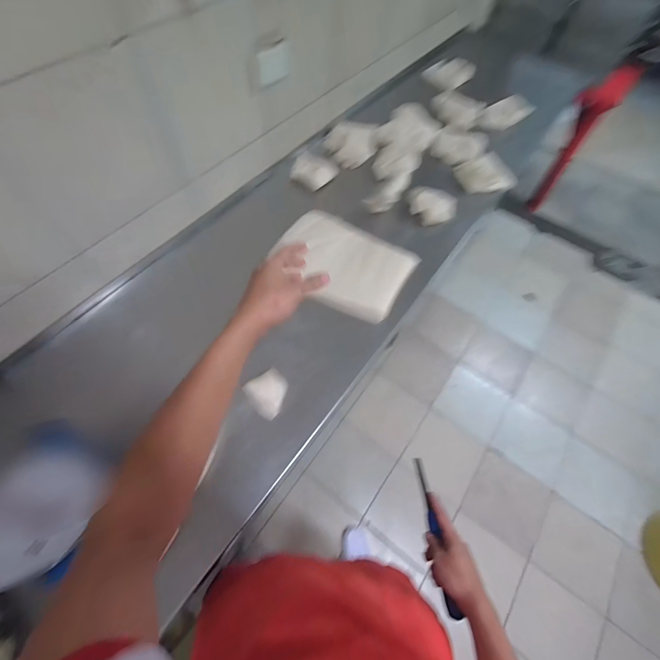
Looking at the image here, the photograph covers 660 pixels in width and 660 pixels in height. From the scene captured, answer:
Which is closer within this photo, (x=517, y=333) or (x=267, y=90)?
(x=267, y=90)

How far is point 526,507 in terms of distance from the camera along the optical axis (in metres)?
1.314

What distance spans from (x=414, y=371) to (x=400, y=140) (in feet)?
3.252

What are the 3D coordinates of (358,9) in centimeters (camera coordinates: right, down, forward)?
(9.0, -101.7, 104.4)

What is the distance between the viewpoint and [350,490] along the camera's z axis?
4.485ft

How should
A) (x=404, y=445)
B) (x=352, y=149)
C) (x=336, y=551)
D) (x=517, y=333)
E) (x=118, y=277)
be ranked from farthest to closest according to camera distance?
(x=517, y=333) > (x=404, y=445) > (x=336, y=551) > (x=352, y=149) > (x=118, y=277)

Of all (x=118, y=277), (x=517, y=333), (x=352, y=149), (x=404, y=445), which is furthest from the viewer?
(x=517, y=333)

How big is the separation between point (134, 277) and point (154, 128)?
337 millimetres

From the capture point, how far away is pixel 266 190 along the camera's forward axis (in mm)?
1009

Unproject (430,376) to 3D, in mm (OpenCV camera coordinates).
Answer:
(495, 226, 1615)

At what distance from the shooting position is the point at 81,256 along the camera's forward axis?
2.306ft

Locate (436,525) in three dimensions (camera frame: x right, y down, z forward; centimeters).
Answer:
(19.1, 34.8, 58.7)

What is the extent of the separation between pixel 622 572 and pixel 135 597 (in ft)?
5.869

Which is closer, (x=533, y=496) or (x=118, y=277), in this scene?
(x=118, y=277)

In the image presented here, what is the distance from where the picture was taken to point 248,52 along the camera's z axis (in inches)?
29.81

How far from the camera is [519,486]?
1339 mm

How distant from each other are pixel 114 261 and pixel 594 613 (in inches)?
75.89

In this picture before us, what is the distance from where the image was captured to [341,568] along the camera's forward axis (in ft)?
1.738

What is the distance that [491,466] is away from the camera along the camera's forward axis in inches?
54.62

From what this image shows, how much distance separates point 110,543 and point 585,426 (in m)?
2.266

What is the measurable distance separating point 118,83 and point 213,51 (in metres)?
0.214

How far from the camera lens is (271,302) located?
389 mm
